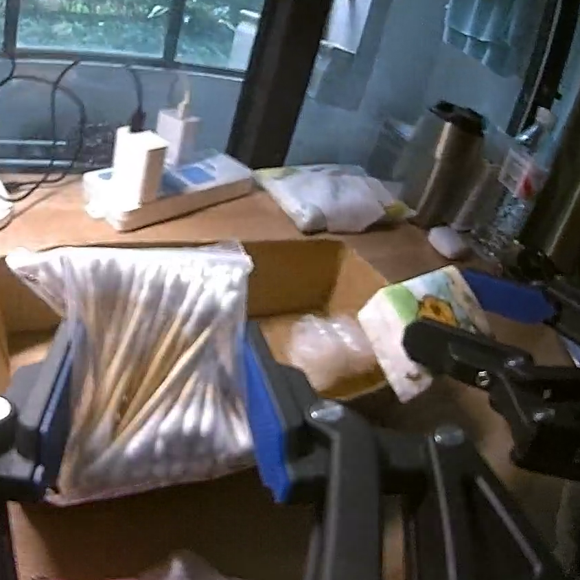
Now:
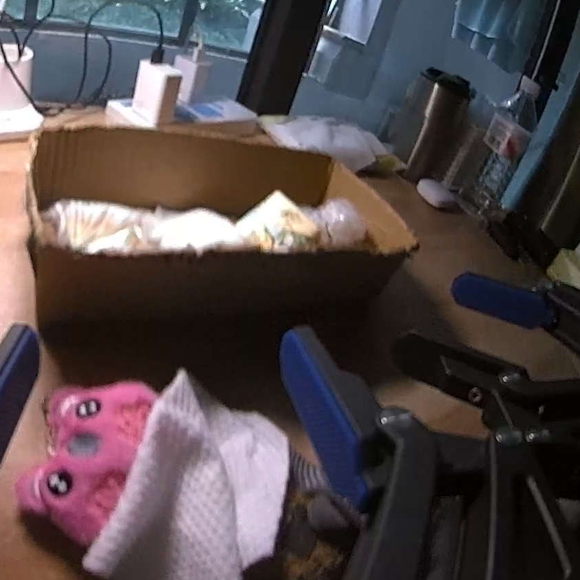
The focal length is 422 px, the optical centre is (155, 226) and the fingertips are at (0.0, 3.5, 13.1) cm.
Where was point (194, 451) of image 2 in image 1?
out of view
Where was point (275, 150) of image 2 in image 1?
[272, 246]
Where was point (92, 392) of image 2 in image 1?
out of view
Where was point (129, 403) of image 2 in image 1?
out of view
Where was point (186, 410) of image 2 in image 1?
out of view
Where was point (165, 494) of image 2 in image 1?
out of view
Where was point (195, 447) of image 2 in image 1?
out of view
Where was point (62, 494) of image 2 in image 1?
out of view
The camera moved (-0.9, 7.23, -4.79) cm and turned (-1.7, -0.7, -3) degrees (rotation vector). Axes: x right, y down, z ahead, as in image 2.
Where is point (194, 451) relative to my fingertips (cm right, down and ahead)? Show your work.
Same point in image 1: out of view, so can't triangulate
Depth ≈ 15.3 cm
Right of the camera ≈ 1.5 cm
Down from the camera ≈ 9.1 cm
Offset = (right, down, depth) - fingertips = (1.5, 9.1, 15.3) - (0.0, 3.5, 13.1) = (1.5, 5.6, 2.2) cm
Is that point where the fingertips would close? no
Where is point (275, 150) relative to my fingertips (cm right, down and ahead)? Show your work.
Same point in image 1: (272, 246)
Lens distortion: small
Without the rotation = (272, 246) rotated by (1.7, 0.7, 3) degrees = (277, 240)
Shift in y = 240 - 150 = 90 px
Pixels from centre = 240 - 226 = 14 px
Depth = (focal length × move down - pixels from centre × move ahead) / shift = (422 × 7.23 - 14 × (-4.79)) / 90 = (3051.06 - (-67.06)) / 90 = 3118.12 / 90 = 34.6 cm
Right of the camera ≈ 10.2 cm
Down from the camera ≈ -6.5 cm
Offset = (right, down, depth) - fingertips = (10.2, -6.5, 34.6) - (0.0, 3.5, 13.1) = (10.2, -10.0, 21.5) cm
Is that point where the fingertips would close? no
